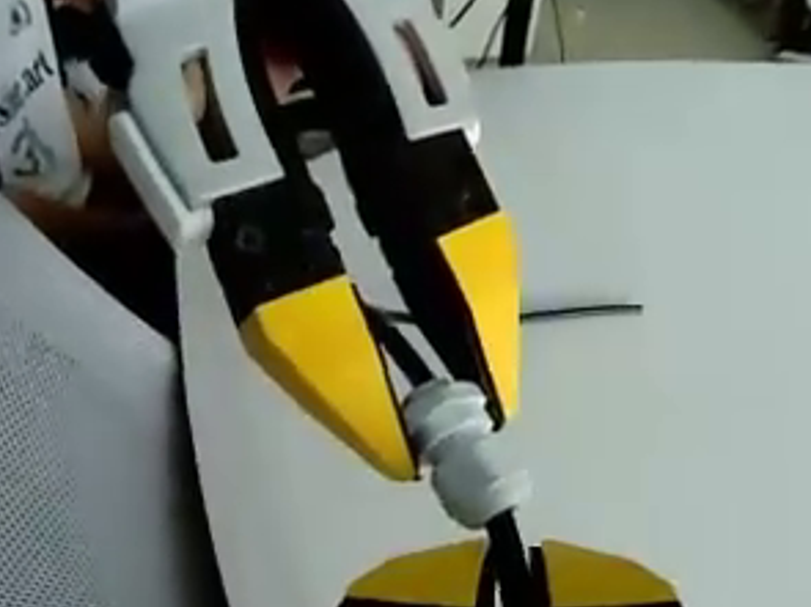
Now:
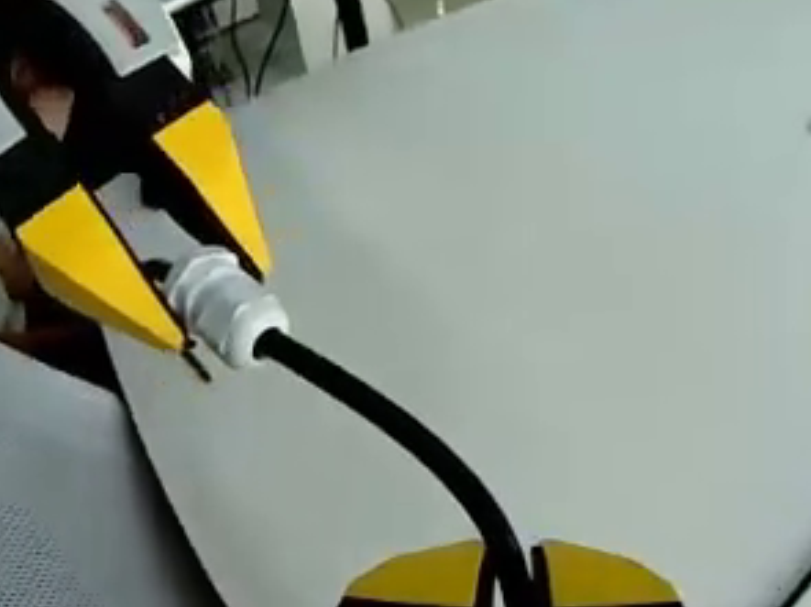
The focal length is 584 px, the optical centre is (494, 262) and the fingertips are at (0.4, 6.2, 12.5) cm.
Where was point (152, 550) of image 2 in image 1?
[166, 531]
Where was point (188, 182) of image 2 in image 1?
[463, 304]
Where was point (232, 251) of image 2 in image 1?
[484, 392]
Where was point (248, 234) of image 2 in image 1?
[505, 375]
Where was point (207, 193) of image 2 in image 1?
[479, 321]
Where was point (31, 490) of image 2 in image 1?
[64, 436]
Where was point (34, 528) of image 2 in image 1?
[55, 480]
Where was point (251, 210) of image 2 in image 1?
[515, 347]
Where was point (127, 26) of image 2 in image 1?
[421, 67]
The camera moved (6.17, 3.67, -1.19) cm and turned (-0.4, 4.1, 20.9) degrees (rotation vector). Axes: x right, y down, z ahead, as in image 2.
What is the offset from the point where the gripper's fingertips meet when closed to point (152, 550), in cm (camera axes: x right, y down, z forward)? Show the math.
Same point in image 1: (166, 531)
Lens distortion: too large to triangulate
Depth ~ 26.1 cm
Right of the camera ~ -19.5 cm
Down from the camera ~ 16.5 cm
Offset = (right, down, depth) - fingertips = (-19.5, 16.5, 26.1) - (0.4, 6.2, 12.5) = (-19.9, 10.3, 13.6) cm
Between the fingers? no
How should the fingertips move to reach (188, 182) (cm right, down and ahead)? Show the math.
Same point in image 1: (463, 304)
Lens distortion: too large to triangulate
Depth ~ 13.4 cm
Right of the camera ~ -7.8 cm
Down from the camera ~ -2.0 cm
Offset = (right, down, depth) - fingertips = (-7.8, -2.0, 13.4) - (0.4, 6.2, 12.5) = (-8.2, -8.2, 0.9) cm
Between the fingers? no
